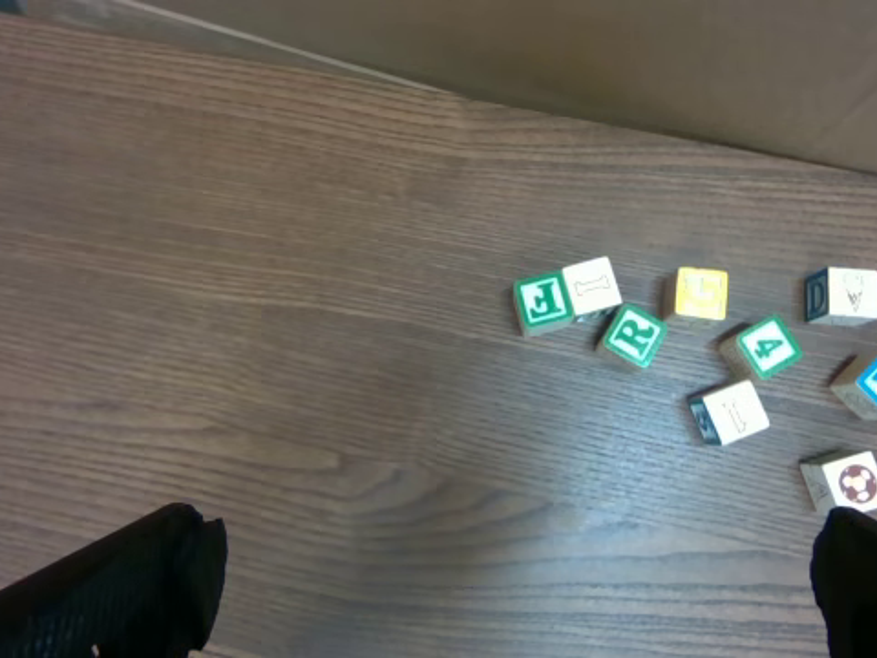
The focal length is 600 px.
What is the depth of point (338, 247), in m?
0.396
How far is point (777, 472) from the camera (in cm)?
36.5
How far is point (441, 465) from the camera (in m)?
0.368
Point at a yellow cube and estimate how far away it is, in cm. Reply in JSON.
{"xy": [697, 286], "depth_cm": 35.6}
